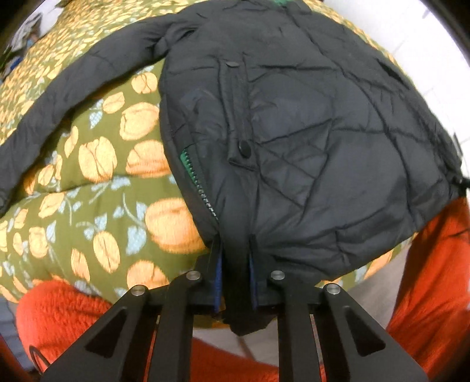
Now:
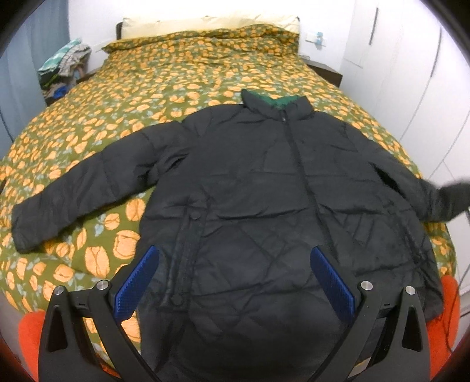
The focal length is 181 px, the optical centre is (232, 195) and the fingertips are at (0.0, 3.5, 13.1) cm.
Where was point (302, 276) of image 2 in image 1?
[363, 114]
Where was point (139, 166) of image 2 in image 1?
[144, 39]
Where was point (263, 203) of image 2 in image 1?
[299, 58]
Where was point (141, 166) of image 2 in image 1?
[146, 39]
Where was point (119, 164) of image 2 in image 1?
[119, 42]
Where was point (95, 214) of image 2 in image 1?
[87, 105]
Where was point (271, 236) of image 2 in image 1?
[320, 82]
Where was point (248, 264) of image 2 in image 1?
[313, 101]
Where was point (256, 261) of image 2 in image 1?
[319, 99]
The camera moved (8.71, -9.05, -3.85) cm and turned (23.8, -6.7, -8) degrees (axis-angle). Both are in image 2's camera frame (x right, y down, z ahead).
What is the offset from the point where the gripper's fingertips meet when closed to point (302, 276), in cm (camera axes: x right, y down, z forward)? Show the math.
Match in image 1: (363, 114)
Lens distortion: too large to triangulate
Depth: about 18.1 cm
Right of the camera: about 7.9 cm
Down from the camera: about 9.2 cm
Offset = (right, down, depth) - fingertips = (7.9, 9.2, 18.1) - (0.0, 3.5, 13.1) = (7.9, 5.7, 5.0) cm
Would the fingertips close on that exact spot? no
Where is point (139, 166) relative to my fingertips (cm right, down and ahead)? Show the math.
Match in image 1: (144, 39)
Lens distortion: too large to triangulate
Depth: about 28.0 cm
Right of the camera: about -16.1 cm
Down from the camera: about -5.0 cm
Offset = (right, down, depth) - fingertips = (-16.1, -5.0, 28.0) - (0.0, 3.5, 13.1) = (-16.1, -8.5, 14.9) cm
Would the fingertips close on that exact spot? no
